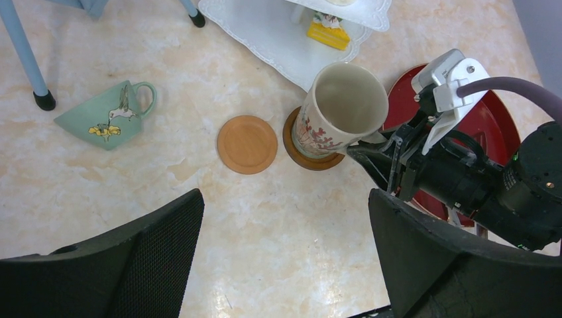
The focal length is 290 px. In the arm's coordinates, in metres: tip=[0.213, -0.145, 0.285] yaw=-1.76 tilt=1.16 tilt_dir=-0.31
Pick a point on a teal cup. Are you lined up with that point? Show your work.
Teal cup: at (104, 120)
Spot straight below the gripper: (234, 223)
Offset right in the image ≈ -0.167 m
Offset up in the image ≈ 0.115 m
Image right, in the arm's axes = (cos(yaw), sin(yaw)) = (cos(-1.76), sin(-1.76)) = (-0.188, -0.982)
Image up, in the arm's axes = (-sin(yaw), cos(yaw)) = (0.982, -0.188)
Move = offset right × image right + offset up × image up = -0.167 × (-0.188, -0.982) + 0.115 × (0.982, -0.188) = (0.144, 0.142) m
New position = tip + move = (0.213, -0.145) + (0.144, 0.142) = (0.357, -0.003) m
Distance to move = √(0.144² + 0.142²) = 0.202 m
Lined up (within 0.02 m)? 0.202 ≥ 0.02, so no
